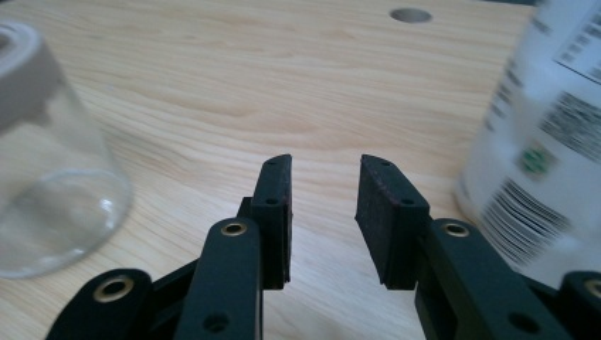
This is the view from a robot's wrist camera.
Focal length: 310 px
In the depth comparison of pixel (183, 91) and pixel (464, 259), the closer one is pixel (464, 259).
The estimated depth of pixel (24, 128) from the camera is 4.5 inches.
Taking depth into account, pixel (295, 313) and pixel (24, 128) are 5.1 inches apart.
